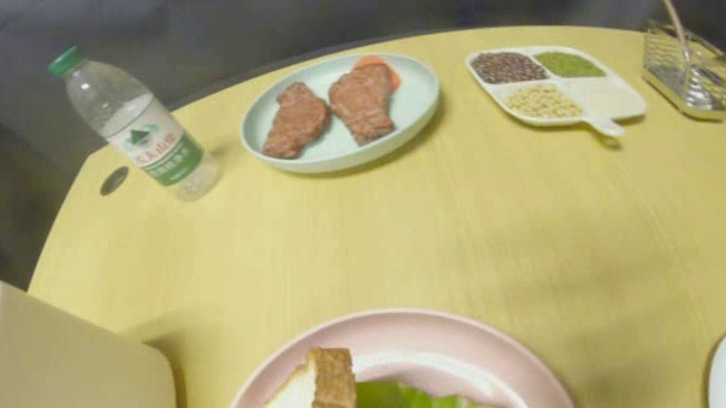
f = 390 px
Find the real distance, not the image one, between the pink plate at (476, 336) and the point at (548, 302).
Around 64 millimetres
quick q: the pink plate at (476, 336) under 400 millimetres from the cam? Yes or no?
Yes
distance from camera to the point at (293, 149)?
Around 377 millimetres
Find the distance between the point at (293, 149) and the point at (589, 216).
Around 266 millimetres
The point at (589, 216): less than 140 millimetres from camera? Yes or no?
No
